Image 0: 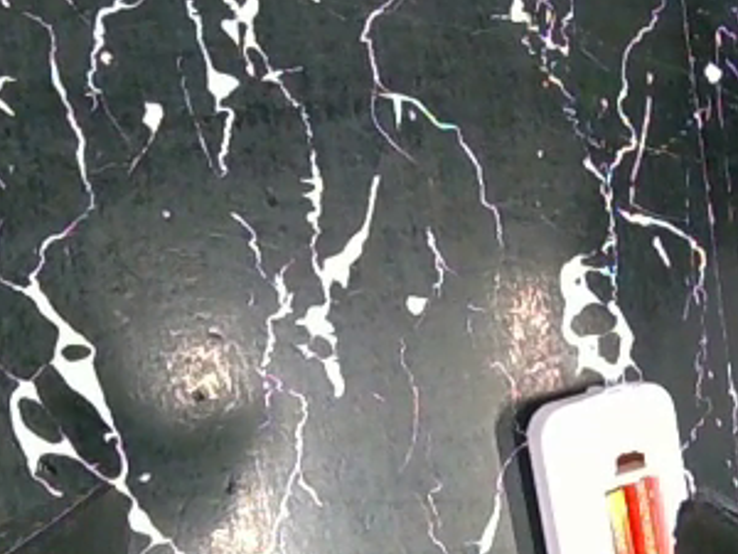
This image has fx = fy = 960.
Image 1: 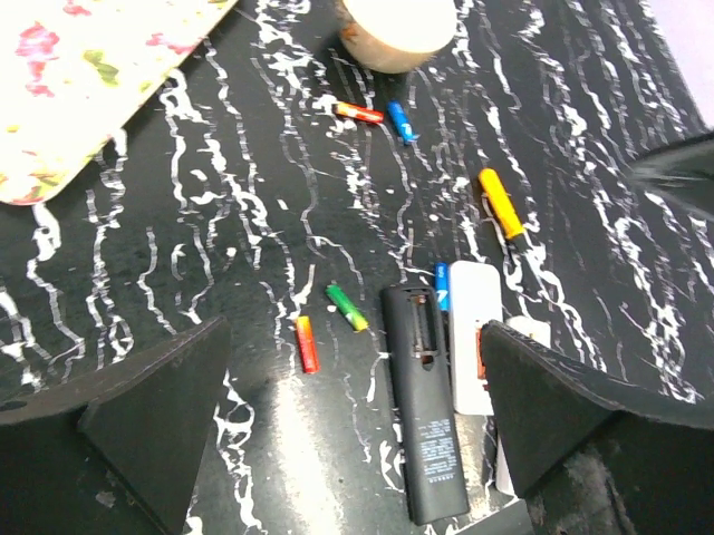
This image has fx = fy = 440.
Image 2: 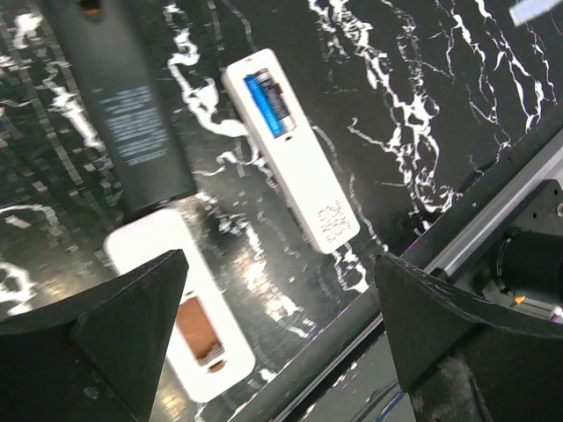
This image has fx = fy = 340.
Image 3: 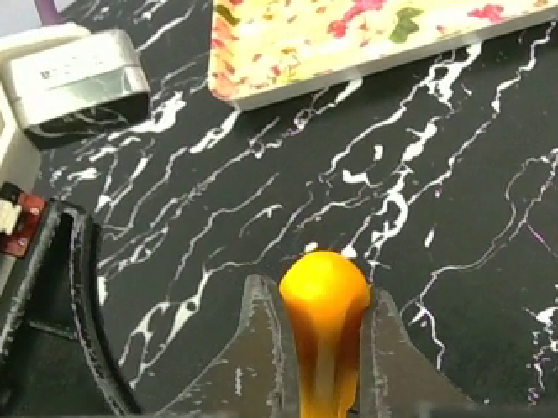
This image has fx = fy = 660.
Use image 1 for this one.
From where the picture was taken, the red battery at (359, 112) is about 40 centimetres away.
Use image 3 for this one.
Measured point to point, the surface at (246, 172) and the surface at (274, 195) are 3 centimetres apart.
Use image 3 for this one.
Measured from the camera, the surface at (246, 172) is 38 centimetres away.
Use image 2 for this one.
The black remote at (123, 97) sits 21 centimetres from the camera.
